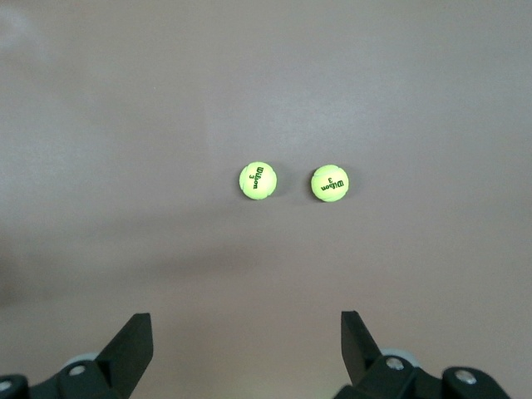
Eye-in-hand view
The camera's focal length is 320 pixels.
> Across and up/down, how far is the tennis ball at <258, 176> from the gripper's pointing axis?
Left 3 millimetres / up 55 millimetres.
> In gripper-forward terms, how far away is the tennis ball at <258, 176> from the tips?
413 millimetres.
